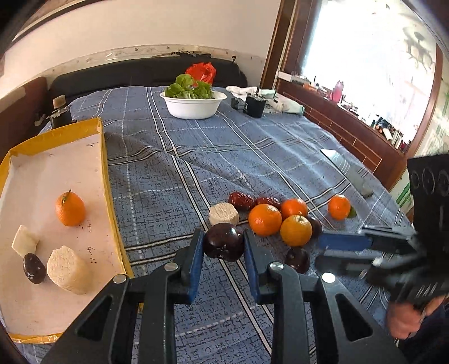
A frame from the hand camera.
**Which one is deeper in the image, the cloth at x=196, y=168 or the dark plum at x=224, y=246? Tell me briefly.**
Probably the cloth.

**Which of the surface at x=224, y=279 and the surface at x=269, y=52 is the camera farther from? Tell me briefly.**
The surface at x=269, y=52.

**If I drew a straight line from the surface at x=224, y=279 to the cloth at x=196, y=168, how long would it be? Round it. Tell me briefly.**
14 centimetres or so.

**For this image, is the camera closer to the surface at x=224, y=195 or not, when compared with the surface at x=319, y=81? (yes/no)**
Yes

